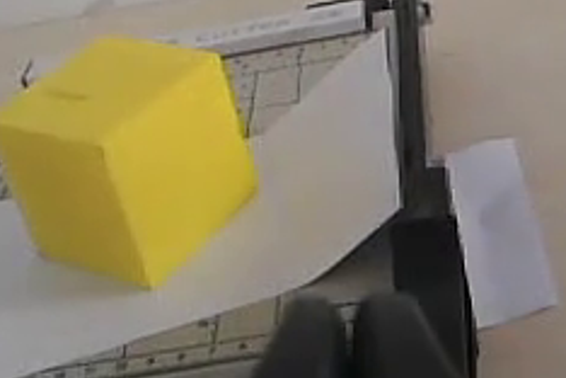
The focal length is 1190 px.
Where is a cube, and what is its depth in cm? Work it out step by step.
Pixel: (126, 158)
Edges: (22, 210), (238, 112)
Span in pixels = sqrt((238 - 22)^2 + (210 - 112)^2) = 237 px
Physical span ≈ 8.5 cm
Depth = focal length * physical span / span in pixels = 1190 * 8.5 / 237 = 42.7 cm
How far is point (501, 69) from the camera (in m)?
0.564
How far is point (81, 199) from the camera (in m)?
0.409
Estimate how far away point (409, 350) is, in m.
0.104
